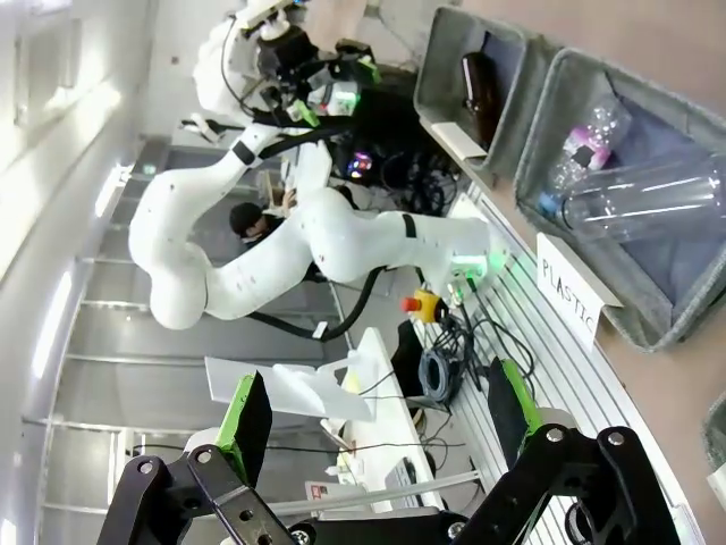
Seen from the camera, pixel (153, 16) lies at a depth of 400.5 cm.
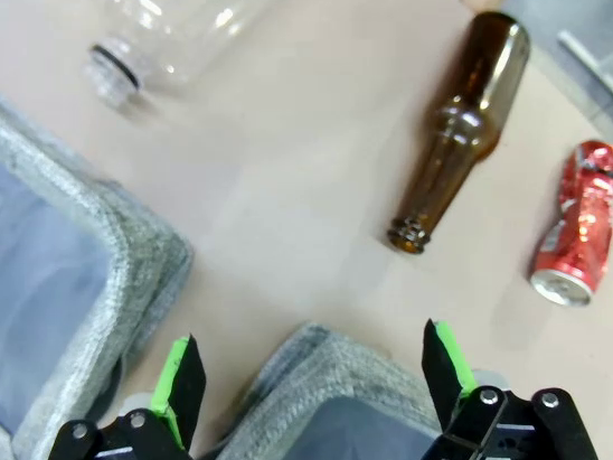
Seen from the camera, pixel (444, 419) lies at a depth of 11.1 cm.
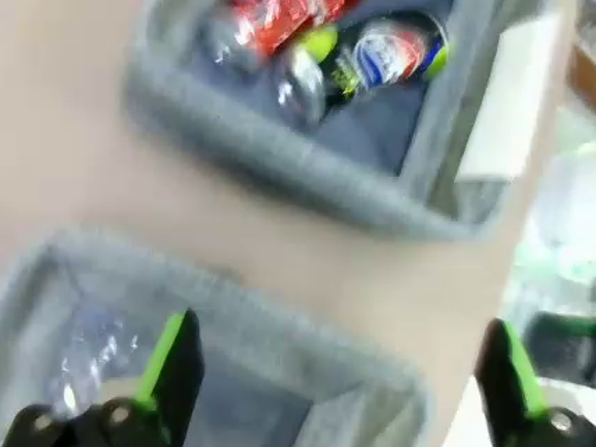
Seen from the camera, pixel (525, 440) lies at a depth of 8.5 cm.
